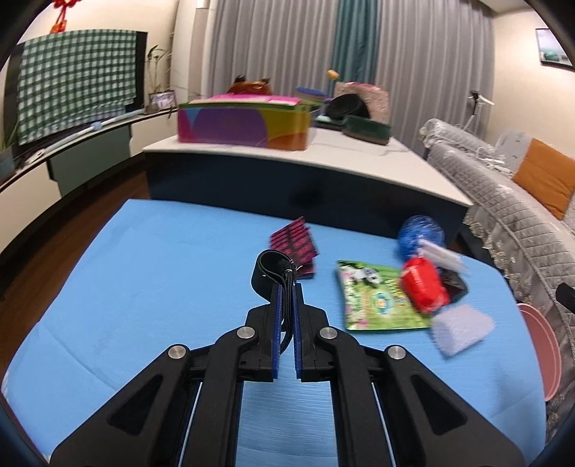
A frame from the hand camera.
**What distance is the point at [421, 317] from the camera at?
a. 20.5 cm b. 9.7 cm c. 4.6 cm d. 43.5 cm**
a

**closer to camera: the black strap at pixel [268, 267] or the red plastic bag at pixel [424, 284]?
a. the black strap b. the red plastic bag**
a

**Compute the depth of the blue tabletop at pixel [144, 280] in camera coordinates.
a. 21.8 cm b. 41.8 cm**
a

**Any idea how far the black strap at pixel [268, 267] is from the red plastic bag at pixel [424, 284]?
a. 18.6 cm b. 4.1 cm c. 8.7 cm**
a

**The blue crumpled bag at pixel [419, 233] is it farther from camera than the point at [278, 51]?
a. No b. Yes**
a

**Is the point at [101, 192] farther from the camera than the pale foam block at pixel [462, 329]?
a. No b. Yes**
b

